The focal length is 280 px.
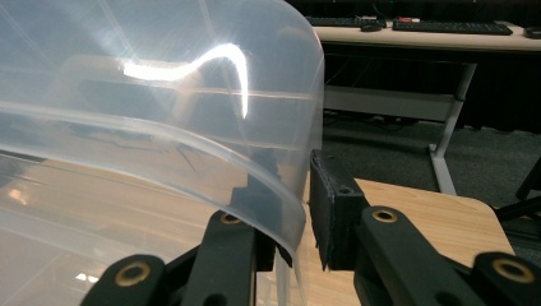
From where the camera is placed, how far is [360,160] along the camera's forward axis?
5.498 ft

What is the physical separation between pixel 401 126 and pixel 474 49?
1.099 metres

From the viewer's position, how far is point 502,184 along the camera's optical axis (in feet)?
4.836

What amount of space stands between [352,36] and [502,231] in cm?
90.5

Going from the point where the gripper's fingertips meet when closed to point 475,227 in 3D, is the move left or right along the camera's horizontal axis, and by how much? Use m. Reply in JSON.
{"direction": "right", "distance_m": 0.287}

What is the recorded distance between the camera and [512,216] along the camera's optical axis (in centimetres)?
109.2

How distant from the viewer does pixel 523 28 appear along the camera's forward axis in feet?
3.744

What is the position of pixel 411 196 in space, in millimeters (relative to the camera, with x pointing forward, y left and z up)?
(452, -231, -72)

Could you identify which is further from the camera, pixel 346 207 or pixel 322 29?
pixel 322 29

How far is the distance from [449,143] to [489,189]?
43.9 cm

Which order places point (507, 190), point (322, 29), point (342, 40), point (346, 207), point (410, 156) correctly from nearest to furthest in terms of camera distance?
point (346, 207) < point (342, 40) < point (322, 29) < point (507, 190) < point (410, 156)

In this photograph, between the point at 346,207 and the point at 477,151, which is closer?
the point at 346,207

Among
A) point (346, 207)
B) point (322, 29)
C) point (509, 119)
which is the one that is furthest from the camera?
point (509, 119)

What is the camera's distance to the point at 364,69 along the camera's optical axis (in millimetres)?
1833

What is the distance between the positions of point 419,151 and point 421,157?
7.3 cm

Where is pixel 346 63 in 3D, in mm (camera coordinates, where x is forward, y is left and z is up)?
(1803, -498, 587)

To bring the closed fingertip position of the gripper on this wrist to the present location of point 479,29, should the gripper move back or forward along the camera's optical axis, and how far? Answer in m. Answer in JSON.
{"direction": "forward", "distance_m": 0.984}

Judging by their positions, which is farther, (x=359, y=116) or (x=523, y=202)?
(x=359, y=116)

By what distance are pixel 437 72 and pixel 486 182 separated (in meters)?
0.762

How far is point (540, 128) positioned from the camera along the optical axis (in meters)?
1.840

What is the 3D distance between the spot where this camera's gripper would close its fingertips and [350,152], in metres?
1.707

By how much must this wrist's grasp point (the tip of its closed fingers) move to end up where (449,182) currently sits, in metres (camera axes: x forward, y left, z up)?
(1.319, -0.925, -0.149)

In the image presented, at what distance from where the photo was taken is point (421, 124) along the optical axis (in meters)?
2.010

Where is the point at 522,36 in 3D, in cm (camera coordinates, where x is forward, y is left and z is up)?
(102.5, -93.7, 43.4)

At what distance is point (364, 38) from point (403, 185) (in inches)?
32.41

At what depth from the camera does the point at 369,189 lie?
46.8 centimetres

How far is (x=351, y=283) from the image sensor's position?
324 mm
